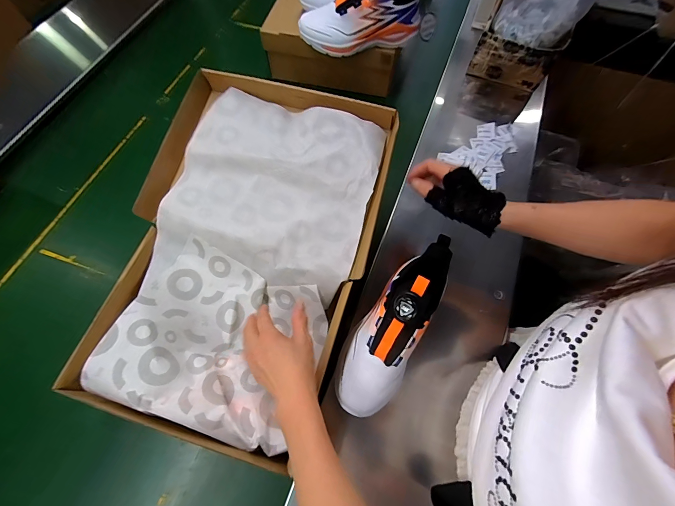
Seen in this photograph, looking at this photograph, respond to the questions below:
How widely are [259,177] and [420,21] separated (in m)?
0.488

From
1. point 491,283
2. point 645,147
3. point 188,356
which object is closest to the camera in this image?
point 188,356

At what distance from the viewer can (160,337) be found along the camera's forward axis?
16.97 inches

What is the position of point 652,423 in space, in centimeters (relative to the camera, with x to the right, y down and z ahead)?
(13.5, 7.3, 13.6)

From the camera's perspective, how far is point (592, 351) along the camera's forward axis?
0.195 meters

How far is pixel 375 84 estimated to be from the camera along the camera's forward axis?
0.737 m

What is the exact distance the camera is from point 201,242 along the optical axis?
481 mm

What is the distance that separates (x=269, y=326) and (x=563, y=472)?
0.304 metres

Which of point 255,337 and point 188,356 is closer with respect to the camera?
point 255,337

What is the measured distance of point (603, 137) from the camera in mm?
1054

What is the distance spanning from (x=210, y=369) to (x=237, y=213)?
0.220 metres

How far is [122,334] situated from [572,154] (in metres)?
1.128

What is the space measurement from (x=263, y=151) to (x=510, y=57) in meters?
0.578

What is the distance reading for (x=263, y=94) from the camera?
19.87 inches

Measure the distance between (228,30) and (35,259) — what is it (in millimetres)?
895

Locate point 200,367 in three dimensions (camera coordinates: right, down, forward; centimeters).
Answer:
(-18.6, 15.6, 43.0)

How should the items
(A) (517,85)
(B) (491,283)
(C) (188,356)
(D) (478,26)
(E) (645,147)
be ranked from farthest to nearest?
(E) (645,147)
(D) (478,26)
(A) (517,85)
(B) (491,283)
(C) (188,356)

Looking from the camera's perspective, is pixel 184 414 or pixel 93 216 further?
pixel 93 216

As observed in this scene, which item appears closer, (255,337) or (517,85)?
(255,337)

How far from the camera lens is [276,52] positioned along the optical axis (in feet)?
2.369

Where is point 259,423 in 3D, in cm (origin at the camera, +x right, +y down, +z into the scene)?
(-9.8, 21.6, 40.2)

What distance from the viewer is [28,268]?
0.581m

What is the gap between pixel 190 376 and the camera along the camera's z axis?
42.0 centimetres
